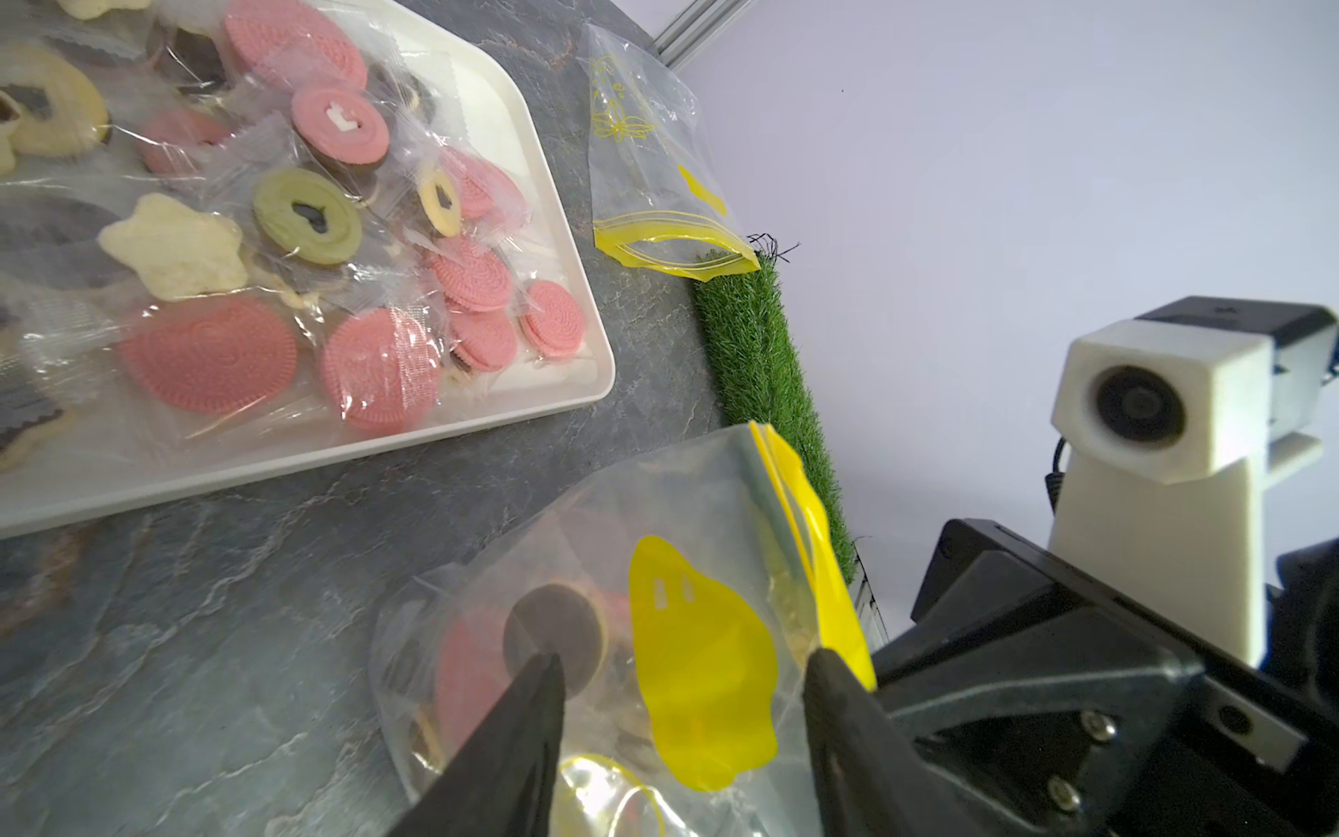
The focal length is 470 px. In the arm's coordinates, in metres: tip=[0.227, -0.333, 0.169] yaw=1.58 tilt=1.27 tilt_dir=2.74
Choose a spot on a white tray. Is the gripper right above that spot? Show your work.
White tray: pixel (118, 486)
Going straight down, the gripper lands at: (350, 715)
Gap right in the picture ≈ -0.087 m
Gap up in the picture ≈ 0.050 m
Picture right, in the arm's axes = (cos(yaw), sin(yaw)) = (cos(1.58), sin(1.58)) = (-0.009, 1.000)
Picture up, in the arm's axes = (-sin(yaw), cos(yaw)) = (-1.000, -0.009)
Move = gap right * picture right + gap up * picture up = -0.087 * (-0.009, 1.000) + 0.050 * (-1.000, -0.009) = (-0.049, -0.087) m
Goal = tip + move = (0.227, -0.333) + (-0.049, -0.087) = (0.178, -0.420) m
Distance to move = sqrt((-0.049)^2 + (-0.087)^2) = 0.100 m
Lined up (within 0.02 m)? 0.100 >= 0.02, so no
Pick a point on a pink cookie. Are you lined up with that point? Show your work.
Pink cookie: pixel (555, 321)
Going straight down, the gripper lands at: (350, 715)
Gap right in the picture ≈ 0.036 m
Gap up in the picture ≈ 0.198 m
Picture right, in the arm's axes = (cos(yaw), sin(yaw)) = (cos(1.58), sin(1.58)) = (-0.009, 1.000)
Picture up, in the arm's axes = (-sin(yaw), cos(yaw)) = (-1.000, -0.009)
Move = gap right * picture right + gap up * picture up = 0.036 * (-0.009, 1.000) + 0.198 * (-1.000, -0.009) = (-0.198, 0.034) m
Goal = tip + move = (0.227, -0.333) + (-0.198, 0.034) = (0.029, -0.299) m
Distance to move = sqrt((-0.198)^2 + 0.034^2) = 0.201 m
Lined up (within 0.02 m)? 0.201 >= 0.02, so no
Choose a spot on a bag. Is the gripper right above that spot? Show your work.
Bag: pixel (667, 224)
Going straight down, the gripper lands at: (350, 715)
Gap right in the picture ≈ 0.098 m
Gap up in the picture ≈ 0.325 m
Picture right, in the arm's axes = (cos(yaw), sin(yaw)) = (cos(1.58), sin(1.58)) = (-0.009, 1.000)
Picture up, in the arm's axes = (-sin(yaw), cos(yaw)) = (-1.000, -0.009)
Move = gap right * picture right + gap up * picture up = 0.098 * (-0.009, 1.000) + 0.325 * (-1.000, -0.009) = (-0.326, 0.095) m
Goal = tip + move = (0.227, -0.333) + (-0.326, 0.095) = (-0.099, -0.238) m
Distance to move = sqrt((-0.326)^2 + 0.095^2) = 0.340 m
Lined up (within 0.02 m)? 0.340 >= 0.02, so no
